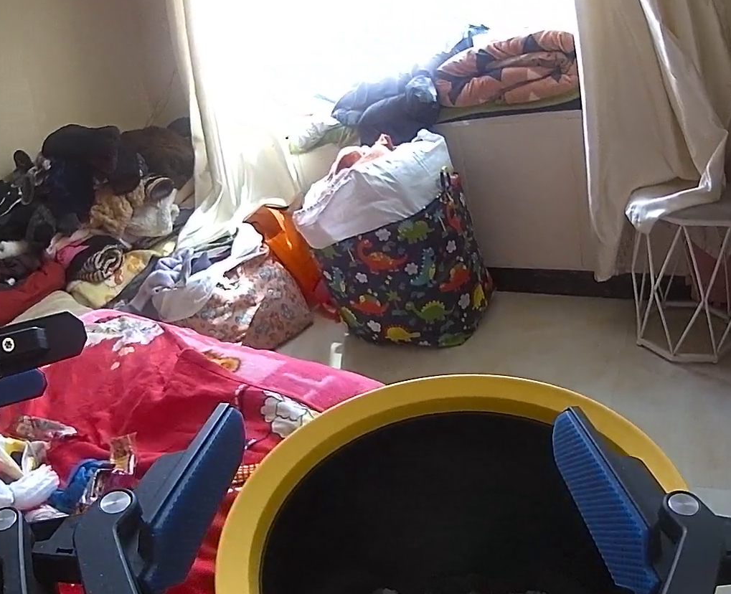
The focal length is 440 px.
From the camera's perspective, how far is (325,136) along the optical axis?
1764 mm

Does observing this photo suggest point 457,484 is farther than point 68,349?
Yes

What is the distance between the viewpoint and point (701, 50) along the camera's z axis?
691mm

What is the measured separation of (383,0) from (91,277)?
1.983 m

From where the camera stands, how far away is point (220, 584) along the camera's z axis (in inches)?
7.34

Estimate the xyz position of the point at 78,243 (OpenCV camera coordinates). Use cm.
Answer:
(-123.0, -22.4, 158.1)

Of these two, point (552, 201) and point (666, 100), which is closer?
point (666, 100)

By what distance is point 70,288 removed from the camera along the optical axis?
1537mm

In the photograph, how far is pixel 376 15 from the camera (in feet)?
6.705

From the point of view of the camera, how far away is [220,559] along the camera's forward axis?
20.1 cm

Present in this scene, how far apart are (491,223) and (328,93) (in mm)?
1137

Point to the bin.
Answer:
(242, 579)

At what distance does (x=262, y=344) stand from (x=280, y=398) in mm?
1234

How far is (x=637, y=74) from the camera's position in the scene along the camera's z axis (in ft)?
2.858

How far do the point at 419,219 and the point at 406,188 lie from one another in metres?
0.092

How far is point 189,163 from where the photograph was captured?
187.1 centimetres

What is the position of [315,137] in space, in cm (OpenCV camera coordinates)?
(-22.0, -67.6, 178.2)

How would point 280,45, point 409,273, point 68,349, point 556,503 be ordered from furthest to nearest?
point 280,45 → point 409,273 → point 556,503 → point 68,349
